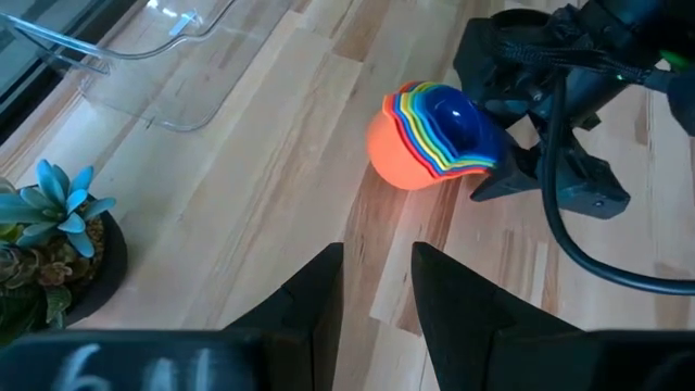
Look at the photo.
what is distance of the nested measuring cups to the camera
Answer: 25.3 cm
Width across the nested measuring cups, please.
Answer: 10.0 cm
